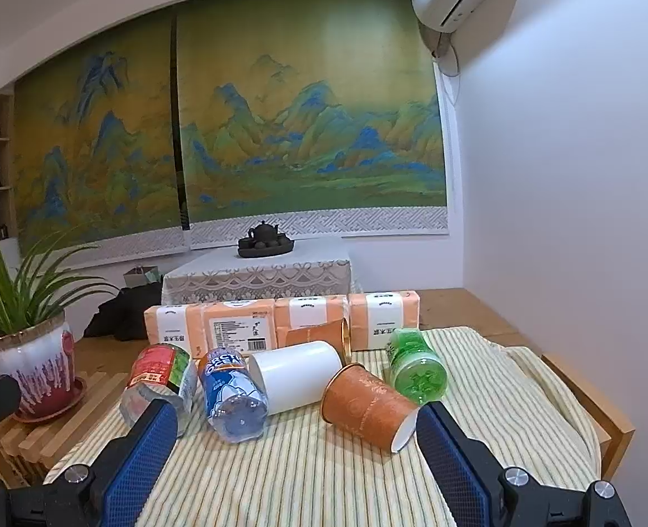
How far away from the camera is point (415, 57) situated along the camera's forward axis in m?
1.677

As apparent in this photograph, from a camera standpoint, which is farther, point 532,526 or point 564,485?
point 564,485

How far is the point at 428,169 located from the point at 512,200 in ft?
2.009

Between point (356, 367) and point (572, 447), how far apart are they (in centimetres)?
26.0

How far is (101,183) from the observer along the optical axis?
1782 mm

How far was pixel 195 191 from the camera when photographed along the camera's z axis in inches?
71.91

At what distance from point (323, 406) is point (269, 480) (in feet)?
0.305

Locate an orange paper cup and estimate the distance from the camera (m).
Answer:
[369, 412], 0.295 m

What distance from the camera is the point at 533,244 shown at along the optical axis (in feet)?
3.791

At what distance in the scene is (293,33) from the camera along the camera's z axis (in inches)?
65.20

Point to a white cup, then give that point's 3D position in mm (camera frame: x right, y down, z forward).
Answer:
[297, 378], at (-28, 125, 359)

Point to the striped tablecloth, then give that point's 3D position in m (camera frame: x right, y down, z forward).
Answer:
(294, 503), at (-0.021, 0.199, 0.235)

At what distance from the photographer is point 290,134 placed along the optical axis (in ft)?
5.827

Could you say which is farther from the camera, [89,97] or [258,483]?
[89,97]

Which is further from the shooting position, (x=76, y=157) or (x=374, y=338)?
(x=76, y=157)

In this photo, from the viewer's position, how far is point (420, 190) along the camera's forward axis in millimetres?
1830

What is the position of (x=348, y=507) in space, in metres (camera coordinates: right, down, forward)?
(0.024, 0.198, 0.230)

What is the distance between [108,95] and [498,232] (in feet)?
7.688

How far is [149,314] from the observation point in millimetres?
514

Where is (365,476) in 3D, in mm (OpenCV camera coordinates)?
(42, 190, 265)
